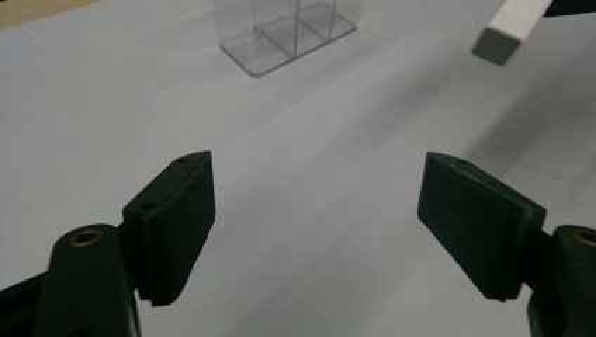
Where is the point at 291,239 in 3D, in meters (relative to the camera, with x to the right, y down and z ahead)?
(-0.004, 0.042, 0.182)

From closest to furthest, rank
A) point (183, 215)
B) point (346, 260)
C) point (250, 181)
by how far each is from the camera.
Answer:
point (183, 215) < point (346, 260) < point (250, 181)

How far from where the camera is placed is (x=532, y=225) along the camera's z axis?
0.226 feet

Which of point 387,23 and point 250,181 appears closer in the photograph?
point 250,181

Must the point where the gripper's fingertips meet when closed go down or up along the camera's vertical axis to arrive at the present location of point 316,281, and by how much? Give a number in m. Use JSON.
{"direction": "down", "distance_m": 0.061}

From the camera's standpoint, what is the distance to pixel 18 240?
0.175m

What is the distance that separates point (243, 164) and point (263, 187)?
2.3 centimetres

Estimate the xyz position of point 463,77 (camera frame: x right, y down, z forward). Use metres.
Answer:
(0.146, -0.081, 0.269)

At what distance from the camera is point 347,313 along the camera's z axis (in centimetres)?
16.1

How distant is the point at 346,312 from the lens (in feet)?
0.531

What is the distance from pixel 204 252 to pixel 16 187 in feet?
0.432

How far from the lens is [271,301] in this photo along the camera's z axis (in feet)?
0.536

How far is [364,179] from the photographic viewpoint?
20.8 centimetres

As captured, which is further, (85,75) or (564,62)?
(564,62)

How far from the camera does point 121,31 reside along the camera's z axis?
28.5 centimetres

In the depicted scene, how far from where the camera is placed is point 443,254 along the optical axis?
18.1 centimetres

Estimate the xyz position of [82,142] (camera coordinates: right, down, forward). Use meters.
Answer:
(-0.153, -0.019, 0.214)

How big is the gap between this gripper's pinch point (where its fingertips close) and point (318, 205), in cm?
8.7

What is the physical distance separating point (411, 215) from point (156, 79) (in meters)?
0.224

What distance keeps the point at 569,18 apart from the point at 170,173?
1.473 ft

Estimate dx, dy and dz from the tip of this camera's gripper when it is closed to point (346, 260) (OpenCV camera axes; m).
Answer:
(0.018, 0.051, 0.066)

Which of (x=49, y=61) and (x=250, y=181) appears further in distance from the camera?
(x=49, y=61)

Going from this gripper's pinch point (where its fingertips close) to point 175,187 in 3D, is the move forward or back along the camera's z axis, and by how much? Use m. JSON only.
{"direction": "back", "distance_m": 0.035}

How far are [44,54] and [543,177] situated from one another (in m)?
0.411

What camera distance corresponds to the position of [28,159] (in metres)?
0.204

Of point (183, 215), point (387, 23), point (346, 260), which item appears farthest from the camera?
point (387, 23)

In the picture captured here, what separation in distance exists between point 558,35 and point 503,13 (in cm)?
24.3
